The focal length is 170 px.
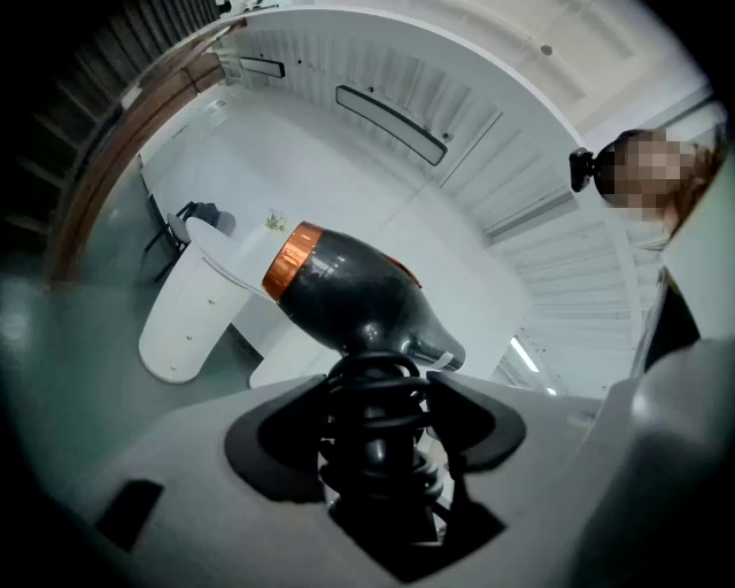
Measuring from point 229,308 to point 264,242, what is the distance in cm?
91.2

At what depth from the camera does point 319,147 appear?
1.594 m

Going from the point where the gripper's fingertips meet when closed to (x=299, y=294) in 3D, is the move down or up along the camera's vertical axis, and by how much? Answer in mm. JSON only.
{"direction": "up", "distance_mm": 52}

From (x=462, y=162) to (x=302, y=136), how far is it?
1.823m

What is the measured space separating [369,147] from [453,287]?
1861 mm

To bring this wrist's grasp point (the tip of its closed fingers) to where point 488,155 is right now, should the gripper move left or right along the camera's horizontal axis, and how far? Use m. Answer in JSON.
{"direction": "right", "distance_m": 1.020}

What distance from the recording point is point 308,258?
0.324 feet

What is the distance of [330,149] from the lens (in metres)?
1.610

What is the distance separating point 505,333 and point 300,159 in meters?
3.112

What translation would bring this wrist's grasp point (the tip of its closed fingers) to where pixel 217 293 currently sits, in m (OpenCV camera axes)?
(-0.629, -0.049, 0.464)

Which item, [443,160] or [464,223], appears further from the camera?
[464,223]

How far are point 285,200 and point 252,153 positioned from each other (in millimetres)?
911

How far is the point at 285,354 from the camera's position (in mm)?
1071

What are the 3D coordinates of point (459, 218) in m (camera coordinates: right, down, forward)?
(1.028, -0.844, 1.766)

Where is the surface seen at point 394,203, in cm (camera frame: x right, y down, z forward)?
(25.2, -91.3, 165.9)

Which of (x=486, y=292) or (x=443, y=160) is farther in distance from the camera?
(x=486, y=292)

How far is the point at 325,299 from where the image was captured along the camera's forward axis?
0.100 metres

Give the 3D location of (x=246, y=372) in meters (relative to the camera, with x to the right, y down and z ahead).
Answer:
(-0.966, 0.629, 1.116)

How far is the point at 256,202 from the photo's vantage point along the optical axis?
145.3cm

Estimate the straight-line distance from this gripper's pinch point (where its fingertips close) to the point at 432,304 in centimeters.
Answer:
163.6

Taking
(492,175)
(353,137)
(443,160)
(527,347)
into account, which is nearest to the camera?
(492,175)

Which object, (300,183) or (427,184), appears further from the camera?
(427,184)

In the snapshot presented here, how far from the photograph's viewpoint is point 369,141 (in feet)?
5.542

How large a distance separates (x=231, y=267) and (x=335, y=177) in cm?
148.9

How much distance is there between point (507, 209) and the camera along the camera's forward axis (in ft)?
4.515

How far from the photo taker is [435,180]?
173.0cm

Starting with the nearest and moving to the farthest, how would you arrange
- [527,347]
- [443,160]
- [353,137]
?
[443,160]
[353,137]
[527,347]
